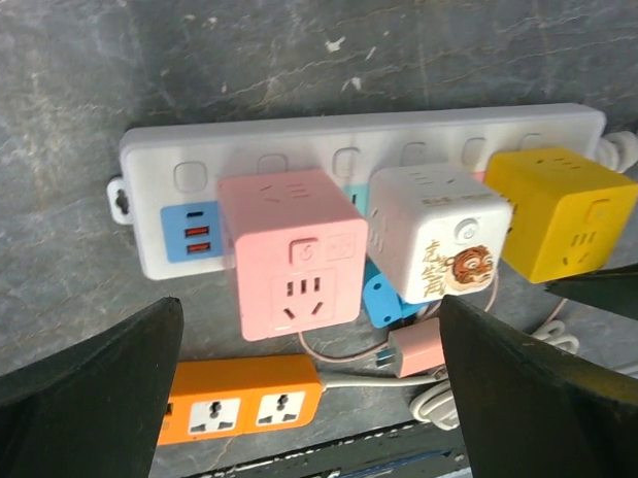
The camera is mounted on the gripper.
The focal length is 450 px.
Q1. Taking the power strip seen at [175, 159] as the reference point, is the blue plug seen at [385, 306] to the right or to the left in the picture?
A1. right

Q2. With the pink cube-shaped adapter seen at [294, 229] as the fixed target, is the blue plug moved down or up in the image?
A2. up

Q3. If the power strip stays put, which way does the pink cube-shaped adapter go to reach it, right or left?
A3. left

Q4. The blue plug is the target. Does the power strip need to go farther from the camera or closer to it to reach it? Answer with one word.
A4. farther

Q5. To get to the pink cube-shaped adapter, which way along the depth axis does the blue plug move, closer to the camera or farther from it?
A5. closer

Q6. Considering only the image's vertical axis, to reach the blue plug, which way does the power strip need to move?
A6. down

